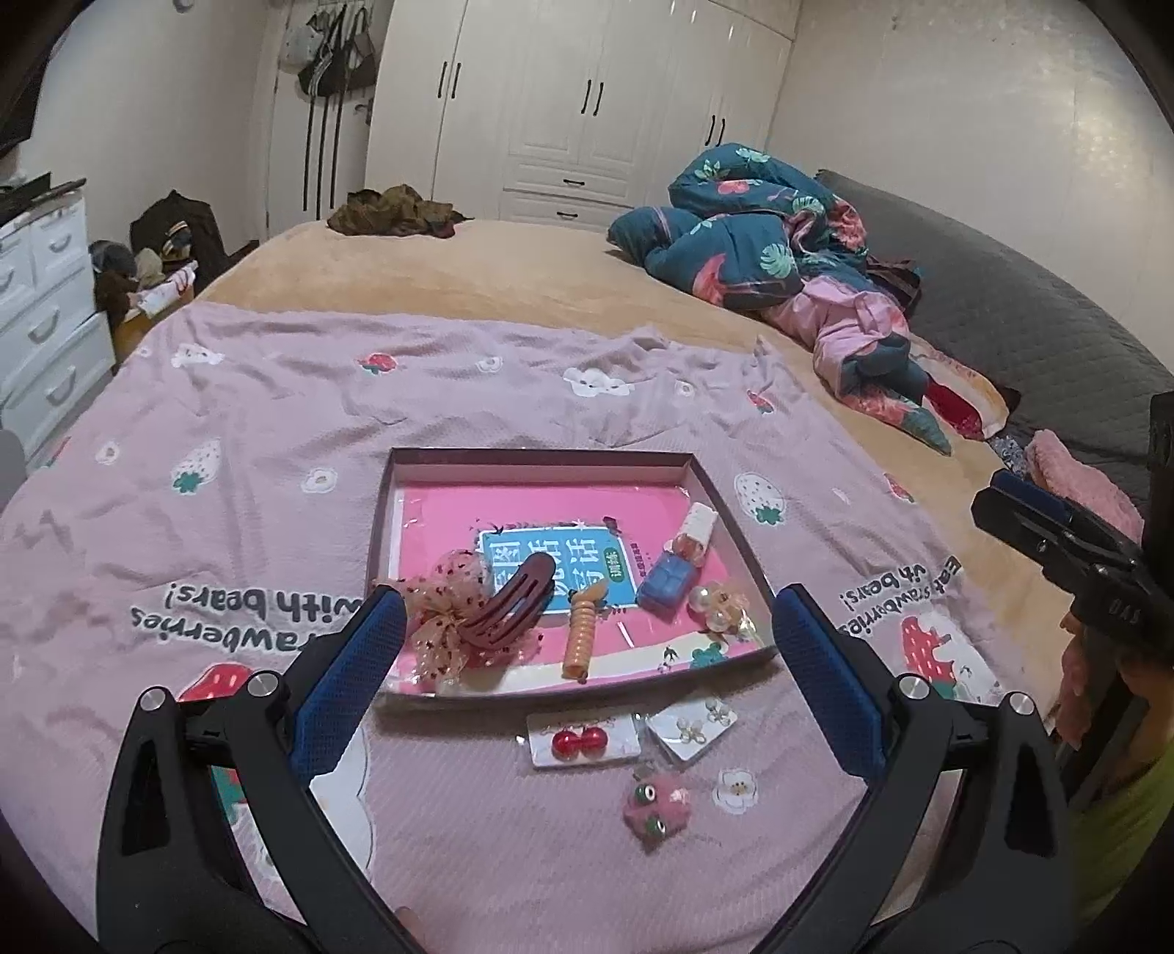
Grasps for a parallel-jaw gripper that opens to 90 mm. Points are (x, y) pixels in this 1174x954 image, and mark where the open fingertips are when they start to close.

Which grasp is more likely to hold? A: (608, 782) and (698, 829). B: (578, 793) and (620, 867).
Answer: A

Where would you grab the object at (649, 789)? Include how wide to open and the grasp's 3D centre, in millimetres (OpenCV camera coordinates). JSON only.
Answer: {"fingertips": [[638, 764], [668, 849]], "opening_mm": 63, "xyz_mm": [41, 207, 217]}

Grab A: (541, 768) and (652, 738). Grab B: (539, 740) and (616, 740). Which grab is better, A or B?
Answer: B

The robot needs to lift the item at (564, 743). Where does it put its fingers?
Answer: [[525, 750], [627, 732]]

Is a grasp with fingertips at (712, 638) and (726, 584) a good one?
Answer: Yes

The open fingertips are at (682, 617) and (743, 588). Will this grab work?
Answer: No

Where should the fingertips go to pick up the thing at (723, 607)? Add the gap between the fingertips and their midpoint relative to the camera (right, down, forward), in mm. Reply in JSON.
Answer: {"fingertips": [[696, 638], [728, 578]], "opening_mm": 75, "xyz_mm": [104, 114, 349]}

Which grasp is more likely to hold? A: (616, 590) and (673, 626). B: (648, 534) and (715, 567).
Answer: B

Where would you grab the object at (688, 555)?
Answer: [[655, 539], [708, 570]]

